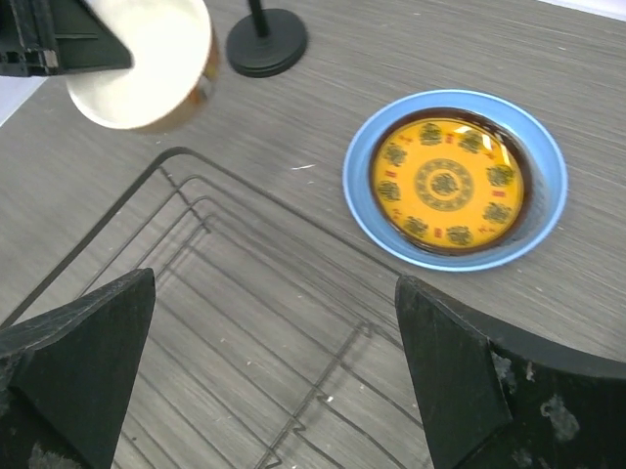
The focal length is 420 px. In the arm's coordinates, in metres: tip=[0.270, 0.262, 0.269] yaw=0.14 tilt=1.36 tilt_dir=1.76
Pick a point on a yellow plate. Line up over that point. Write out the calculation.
Yellow plate: at (449, 166)
Going straight down, the gripper lands at: (339, 384)
Offset right in the picture ~ 0.121 m
Offset up in the picture ~ 0.196 m
Picture right, in the arm's axes = (cos(yaw), sin(yaw)) = (cos(0.14), sin(0.14)) = (0.990, 0.140)
Picture up, in the arm's axes = (-sin(yaw), cos(yaw)) = (-0.140, 0.990)
Move = offset right * picture right + offset up * picture up = 0.121 * (0.990, 0.140) + 0.196 * (-0.140, 0.990) = (0.092, 0.211) m
New position = tip + move = (0.270, 0.262) + (0.092, 0.211) = (0.362, 0.473) m
Distance to move = sqrt(0.092**2 + 0.211**2) = 0.230 m
Lined up before the move (within 0.02 m)? 0.230 >= 0.02, so no
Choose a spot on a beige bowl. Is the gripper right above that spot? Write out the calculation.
Beige bowl: at (147, 98)
Going straight down, the gripper lands at: (339, 384)
Offset right in the picture ~ -0.118 m
Offset up in the picture ~ 0.186 m
Picture right, in the arm's axes = (cos(yaw), sin(yaw)) = (cos(0.14), sin(0.14)) = (0.990, 0.140)
Picture up, in the arm's axes = (-sin(yaw), cos(yaw)) = (-0.140, 0.990)
Move = offset right * picture right + offset up * picture up = -0.118 * (0.990, 0.140) + 0.186 * (-0.140, 0.990) = (-0.143, 0.168) m
New position = tip + move = (0.270, 0.262) + (-0.143, 0.168) = (0.127, 0.430) m
Distance to move = sqrt((-0.143)**2 + 0.168**2) = 0.221 m
Lined up (within 0.02 m)? 0.221 >= 0.02, so no
